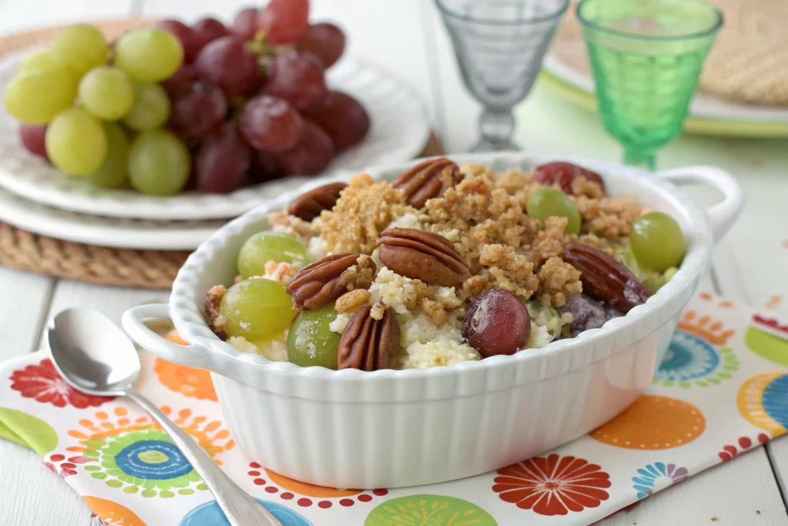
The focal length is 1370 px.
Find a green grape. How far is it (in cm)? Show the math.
Pixel: (257, 309)
Opposite edges: (219, 309), (297, 311)
Size in pixels = sqrt((297 - 219)^2 + (311 - 309)^2) = 78 px
Real size: about 2.4 cm
Distance = focal length * real size / size in pixels = 1370 * 2.4 / 78 = 42.2 cm
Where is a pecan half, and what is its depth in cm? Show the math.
Pixel: (422, 257)
Opposite edges: (378, 239), (469, 275)
Size in pixels = sqrt((469 - 378)^2 + (275 - 239)^2) = 98 px
Real size: about 3.0 cm
Distance = focal length * real size / size in pixels = 1370 * 3.0 / 98 = 41.9 cm
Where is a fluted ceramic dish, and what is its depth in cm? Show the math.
Pixel: (454, 394)
Opposite edges: (222, 408), (699, 281)
Size in pixels = sqrt((699 - 222)^2 + (408 - 281)^2) = 494 px
Real size: about 14.9 cm
Distance = focal length * real size / size in pixels = 1370 * 14.9 / 494 = 41.3 cm
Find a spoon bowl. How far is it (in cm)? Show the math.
Pixel: (92, 353)
Opposite edges: (53, 318), (130, 386)
Size in pixels = sqrt((130 - 53)^2 + (386 - 318)^2) = 103 px
Real size: about 3.5 cm
Distance = focal length * real size / size in pixels = 1370 * 3.5 / 103 = 46.6 cm
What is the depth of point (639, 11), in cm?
62.3
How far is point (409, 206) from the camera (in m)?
0.454
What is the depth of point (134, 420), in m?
0.455
